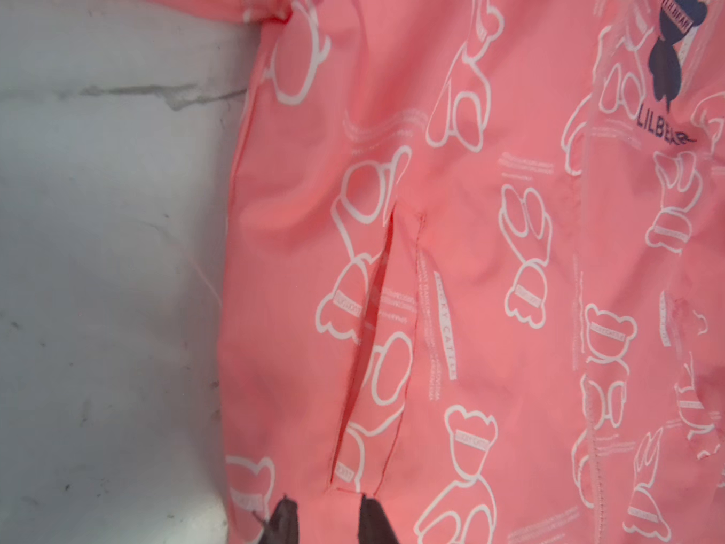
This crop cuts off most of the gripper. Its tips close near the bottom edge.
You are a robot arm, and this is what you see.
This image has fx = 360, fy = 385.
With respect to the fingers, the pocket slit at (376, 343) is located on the right.
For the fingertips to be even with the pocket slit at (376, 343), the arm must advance 2.0 in.
